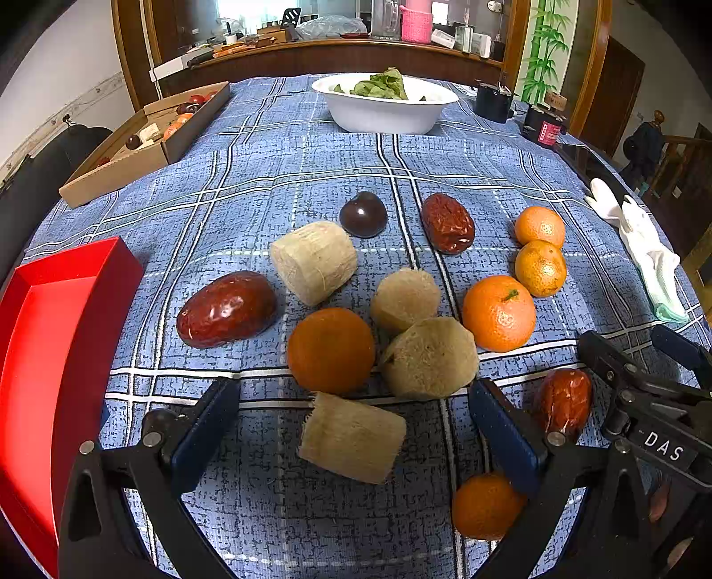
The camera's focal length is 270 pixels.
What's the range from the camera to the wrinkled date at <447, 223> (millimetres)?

140 mm

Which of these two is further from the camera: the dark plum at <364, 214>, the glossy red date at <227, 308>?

the dark plum

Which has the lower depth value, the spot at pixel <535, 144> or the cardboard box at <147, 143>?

the cardboard box at <147, 143>

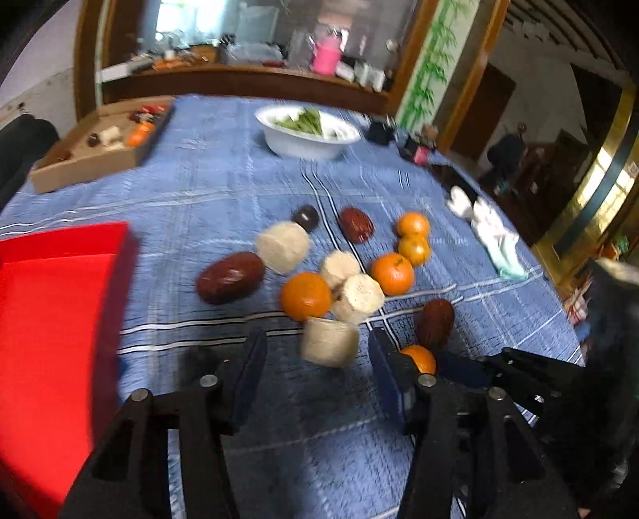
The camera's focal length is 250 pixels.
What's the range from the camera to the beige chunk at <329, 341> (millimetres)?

139 mm

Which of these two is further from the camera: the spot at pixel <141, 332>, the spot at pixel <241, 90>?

the spot at pixel <241, 90>

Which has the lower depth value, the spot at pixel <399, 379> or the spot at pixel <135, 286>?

the spot at pixel <399, 379>

